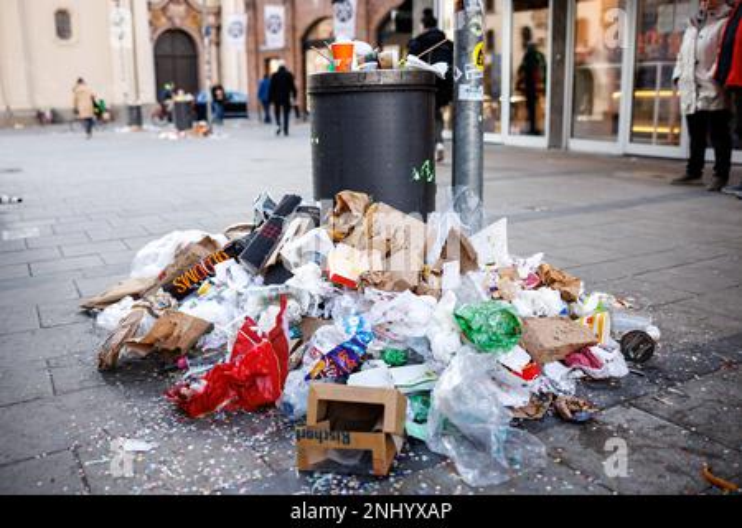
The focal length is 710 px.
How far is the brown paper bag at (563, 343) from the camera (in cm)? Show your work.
Edges: (520, 342), (597, 339)
True size ~ 32.9 cm
Size in the image = sqrt((597 - 520)**2 + (342 - 339)**2) = 77 px
Distance from the camera = focal length * true size / size in the image = 710 * 32.9 / 77 = 303.4 cm
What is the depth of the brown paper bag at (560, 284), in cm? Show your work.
Edges: (537, 272), (580, 293)
True size ~ 24.7 cm
Size in the image = sqrt((580 - 537)**2 + (293 - 272)**2) = 48 px
Distance from the camera = focal length * true size / size in the image = 710 * 24.7 / 48 = 365.4 cm
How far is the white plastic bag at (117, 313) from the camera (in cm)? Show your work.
Edges: (96, 327), (133, 299)
True size ~ 24.2 cm
Size in the image = sqrt((133 - 96)**2 + (327 - 299)**2) = 46 px
Distance from the camera = focal length * true size / size in the image = 710 * 24.2 / 46 = 373.5 cm
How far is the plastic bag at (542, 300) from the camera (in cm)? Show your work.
Edges: (511, 303), (565, 302)
True size ~ 25.7 cm
Size in the image = sqrt((565 - 511)**2 + (303 - 302)**2) = 54 px
Distance from the camera = focal length * true size / size in the image = 710 * 25.7 / 54 = 337.9 cm
